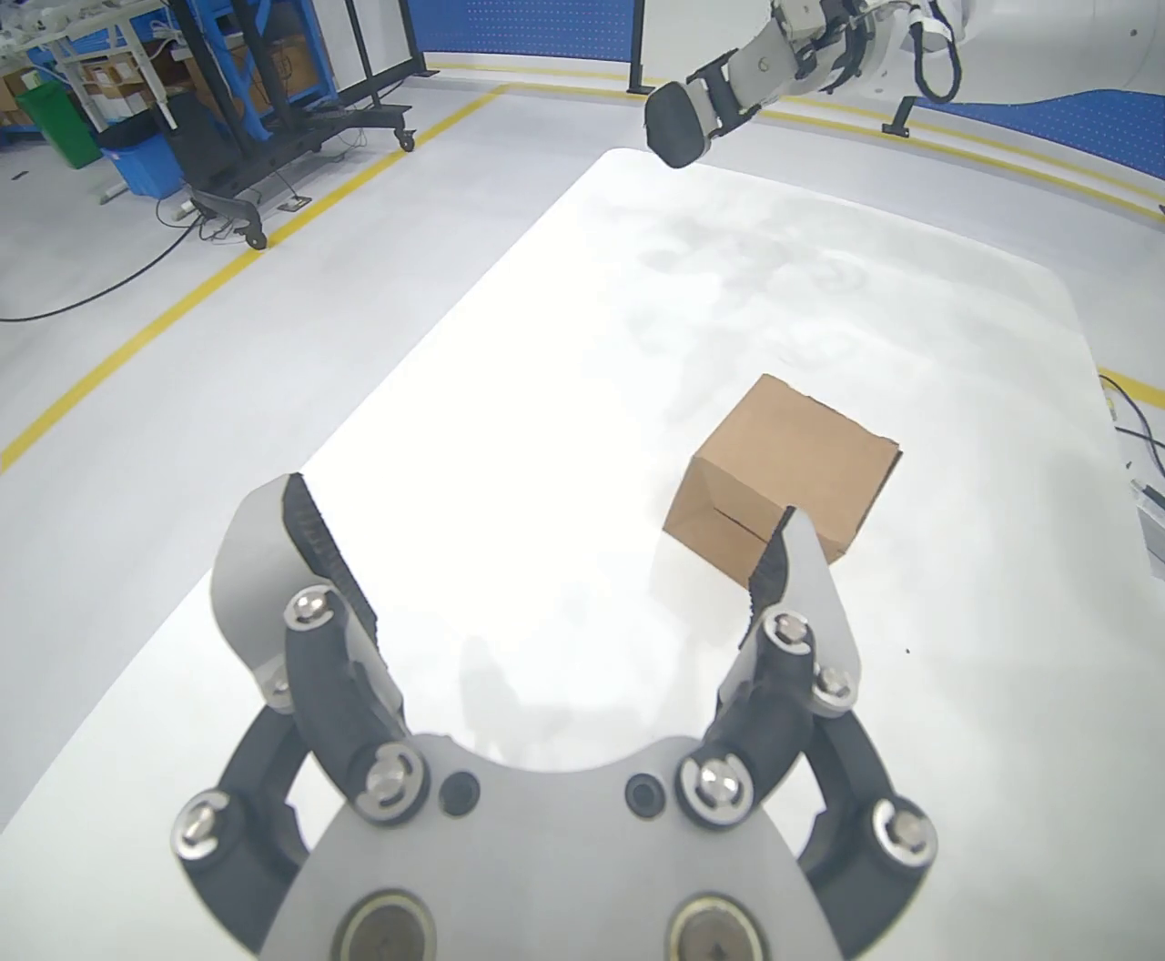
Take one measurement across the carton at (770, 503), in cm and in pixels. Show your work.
Real size ≈ 11.0 cm
Edge pixels: (729, 577), (826, 405)
Apparent size = √((826 − 729)² + (577 − 405)²) = 197 px
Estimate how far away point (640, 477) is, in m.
0.305
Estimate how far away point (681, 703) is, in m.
0.227
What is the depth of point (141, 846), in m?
0.183
